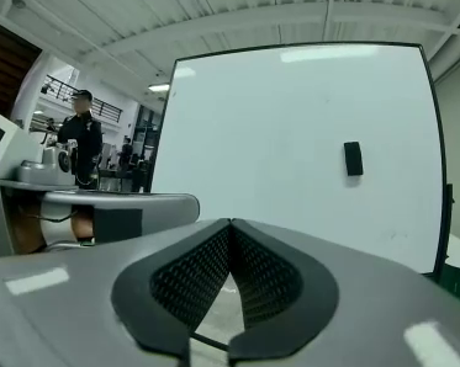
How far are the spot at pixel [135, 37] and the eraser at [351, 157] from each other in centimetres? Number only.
260
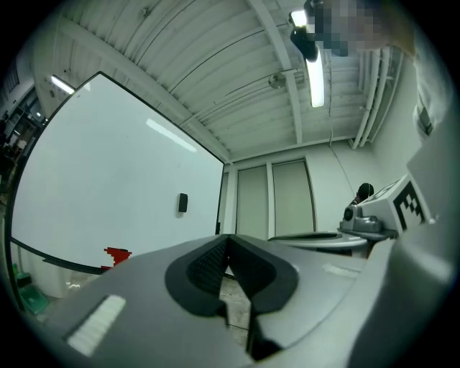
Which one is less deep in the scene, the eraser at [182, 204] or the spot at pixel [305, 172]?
eraser at [182, 204]
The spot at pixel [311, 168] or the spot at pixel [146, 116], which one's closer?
spot at pixel [146, 116]
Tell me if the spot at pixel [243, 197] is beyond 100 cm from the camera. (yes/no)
Yes.
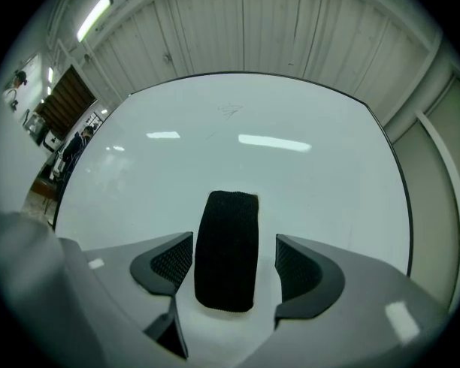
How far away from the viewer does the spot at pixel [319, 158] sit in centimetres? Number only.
13
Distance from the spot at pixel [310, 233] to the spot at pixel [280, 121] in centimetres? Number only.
17
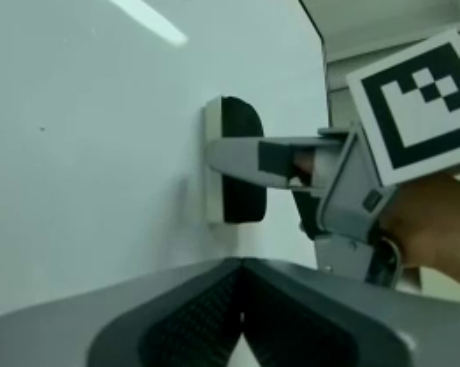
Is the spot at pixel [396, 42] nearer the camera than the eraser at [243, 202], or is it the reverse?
eraser at [243, 202]
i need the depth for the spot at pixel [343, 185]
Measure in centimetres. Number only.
13
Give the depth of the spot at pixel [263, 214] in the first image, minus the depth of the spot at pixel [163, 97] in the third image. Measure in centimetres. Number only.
35
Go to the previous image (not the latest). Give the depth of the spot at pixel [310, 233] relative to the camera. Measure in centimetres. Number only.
11
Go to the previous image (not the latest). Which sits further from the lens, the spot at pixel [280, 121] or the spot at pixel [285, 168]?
spot at pixel [280, 121]
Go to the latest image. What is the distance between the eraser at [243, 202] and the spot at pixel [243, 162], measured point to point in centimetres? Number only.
6
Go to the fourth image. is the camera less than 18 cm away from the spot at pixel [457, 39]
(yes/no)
Yes.
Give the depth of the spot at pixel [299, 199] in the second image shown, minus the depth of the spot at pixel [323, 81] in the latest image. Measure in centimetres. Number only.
110
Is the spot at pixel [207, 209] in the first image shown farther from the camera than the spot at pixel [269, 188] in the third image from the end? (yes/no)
No.
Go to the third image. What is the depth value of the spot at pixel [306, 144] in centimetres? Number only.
14
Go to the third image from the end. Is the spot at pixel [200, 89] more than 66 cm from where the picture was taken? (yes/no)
Yes.
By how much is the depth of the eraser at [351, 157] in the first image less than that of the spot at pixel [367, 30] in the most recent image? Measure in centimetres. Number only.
100
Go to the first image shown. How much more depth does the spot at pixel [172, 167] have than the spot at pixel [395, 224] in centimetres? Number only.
27
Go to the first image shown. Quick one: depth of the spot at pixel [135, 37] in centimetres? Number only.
170
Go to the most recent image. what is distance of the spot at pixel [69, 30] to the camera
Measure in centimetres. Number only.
13
